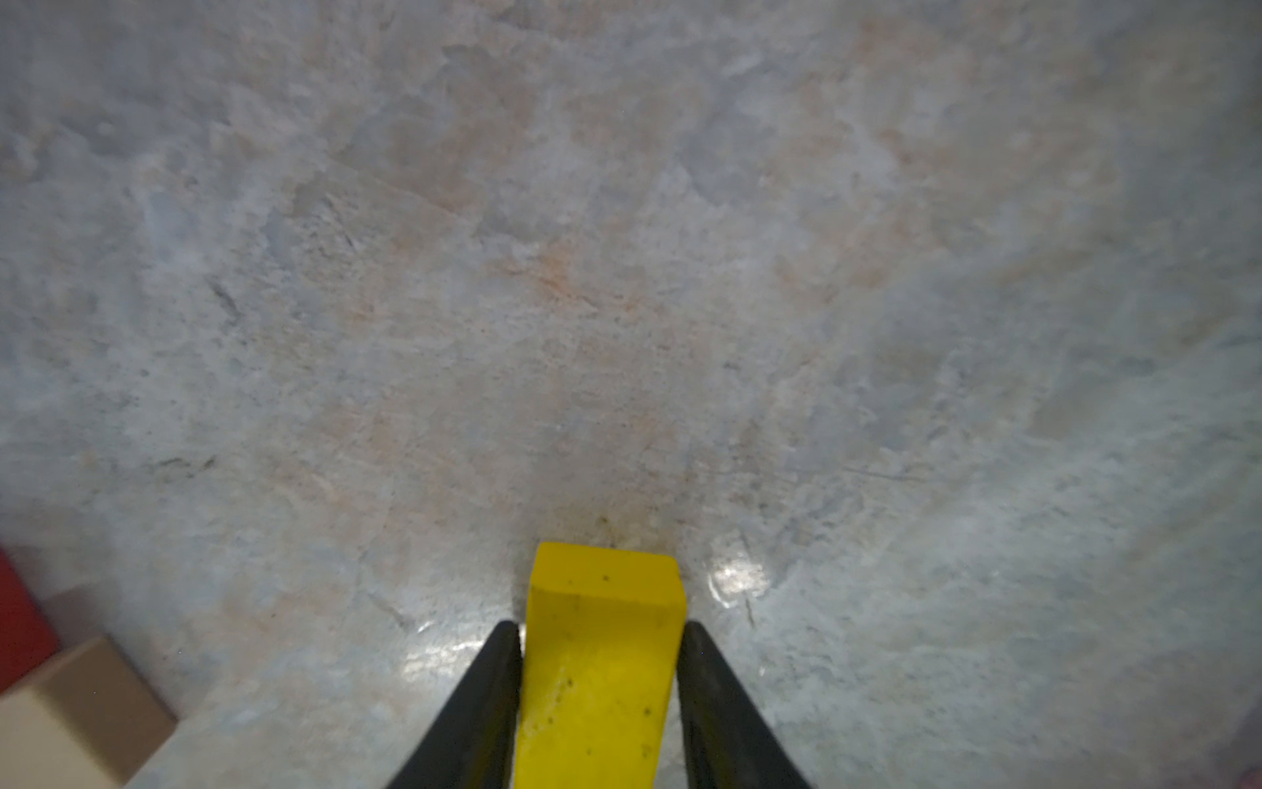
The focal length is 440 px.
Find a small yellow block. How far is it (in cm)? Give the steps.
Position in the image: (607, 606)
Edges: (524, 665), (672, 676)
Span in the image = √((672 - 524)² + (676 - 665)²) = 148 px
True span ≈ 2.8 cm
Distance from the camera = focal length × true span / span in the image = 440 × 2.8 / 148 = 8.3 cm
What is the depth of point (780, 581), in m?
0.100
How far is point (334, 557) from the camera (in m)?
0.100
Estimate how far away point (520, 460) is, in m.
0.094
